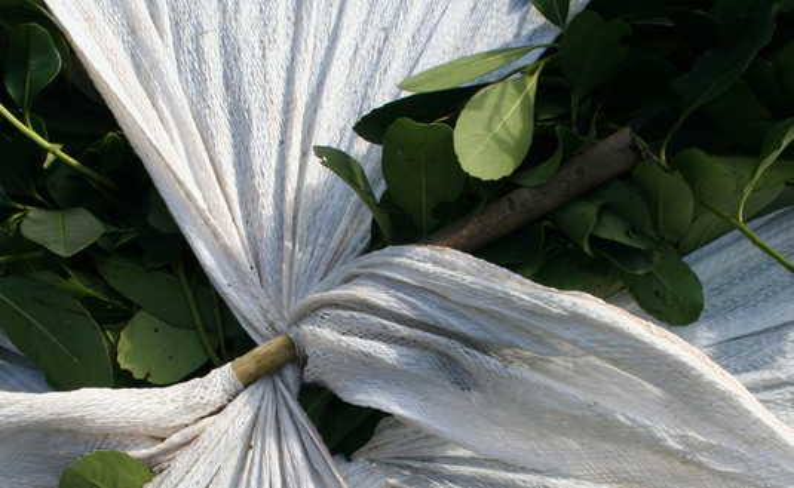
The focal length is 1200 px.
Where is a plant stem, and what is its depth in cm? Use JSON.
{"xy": [196, 316], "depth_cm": 59.3}
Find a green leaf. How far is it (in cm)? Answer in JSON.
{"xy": [463, 70], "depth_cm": 58.6}
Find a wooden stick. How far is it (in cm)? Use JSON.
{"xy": [487, 229], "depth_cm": 56.8}
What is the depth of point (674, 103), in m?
0.589
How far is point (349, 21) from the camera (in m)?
0.628
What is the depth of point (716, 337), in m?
0.575
